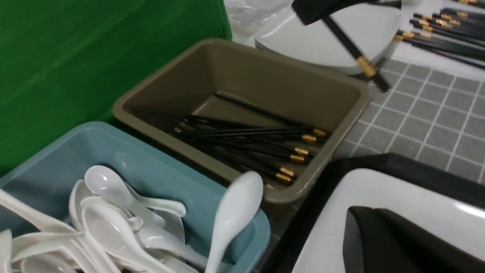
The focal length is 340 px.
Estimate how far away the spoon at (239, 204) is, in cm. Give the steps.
Actual size ≈ 9.9 cm
Edge pixels: (208, 258), (257, 173)
Apparent size = √((257 − 208)² + (258 − 173)²) = 98 px
Distance from the camera = focal length × actual size / apparent size = 340 × 9.9 / 98 = 34.3 cm
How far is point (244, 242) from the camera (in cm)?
33.2
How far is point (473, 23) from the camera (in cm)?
67.7
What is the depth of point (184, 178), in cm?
37.9
